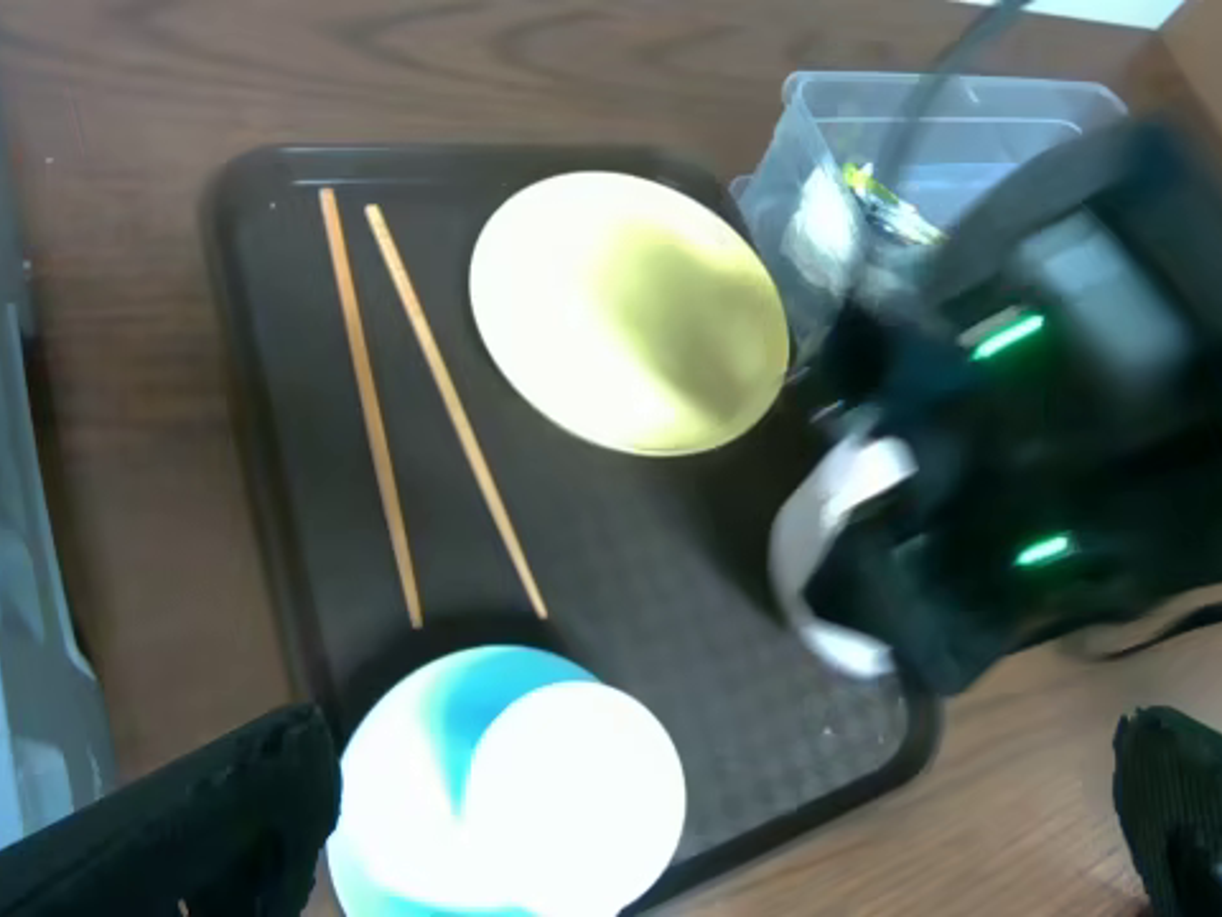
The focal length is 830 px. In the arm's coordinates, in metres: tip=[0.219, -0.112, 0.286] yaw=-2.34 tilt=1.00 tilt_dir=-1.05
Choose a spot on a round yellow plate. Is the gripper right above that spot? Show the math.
Round yellow plate: pixel (627, 309)
Where the gripper would land: (457, 839)
Offset right in the picture ≈ 0.063 m
Offset up in the picture ≈ 0.285 m
Picture right, in the arm's axes = (cos(yaw), sin(yaw)) = (cos(-2.34), sin(-2.34)) = (-0.696, -0.718)
Picture up, in the arm's axes = (-sin(yaw), cos(yaw)) = (0.718, -0.696)
Move = offset right * picture right + offset up * picture up = 0.063 * (-0.696, -0.718) + 0.285 * (0.718, -0.696) = (0.161, -0.244) m
Target = tip + move = (0.219, -0.112) + (0.161, -0.244) = (0.380, -0.356) m
Distance to move = sqrt(0.161^2 + (-0.244)^2) = 0.292 m
Lined up (within 0.02 m)? 0.292 >= 0.02, so no
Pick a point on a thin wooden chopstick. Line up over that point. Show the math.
Thin wooden chopstick: pixel (372, 212)
Where the gripper would land: (457, 839)
Offset right in the picture ≈ -0.081 m
Offset up in the picture ≈ 0.306 m
Picture right, in the arm's axes = (cos(yaw), sin(yaw)) = (cos(-2.34), sin(-2.34)) = (-0.696, -0.718)
Picture up, in the arm's axes = (-sin(yaw), cos(yaw)) = (0.718, -0.696)
Move = offset right * picture right + offset up * picture up = -0.081 * (-0.696, -0.718) + 0.306 * (0.718, -0.696) = (0.276, -0.155) m
Target = tip + move = (0.219, -0.112) + (0.276, -0.155) = (0.495, -0.267) m
Distance to move = sqrt(0.276^2 + (-0.155)^2) = 0.317 m
Lined up before the move (within 0.02 m)? 0.317 >= 0.02, so no
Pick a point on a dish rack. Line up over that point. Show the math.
Dish rack: pixel (6, 729)
Where the gripper would land: (457, 839)
Offset right in the picture ≈ -0.124 m
Offset up in the picture ≈ 0.022 m
Picture right, in the arm's axes = (cos(yaw), sin(yaw)) = (cos(-2.34), sin(-2.34)) = (-0.696, -0.718)
Picture up, in the arm's axes = (-sin(yaw), cos(yaw)) = (0.718, -0.696)
Move = offset right * picture right + offset up * picture up = -0.124 * (-0.696, -0.718) + 0.022 * (0.718, -0.696) = (0.102, 0.074) m
Target = tip + move = (0.219, -0.112) + (0.102, 0.074) = (0.321, -0.038) m
Distance to move = sqrt(0.102^2 + 0.074^2) = 0.126 m
Lined up before the move (within 0.02 m)? 0.126 >= 0.02, so no
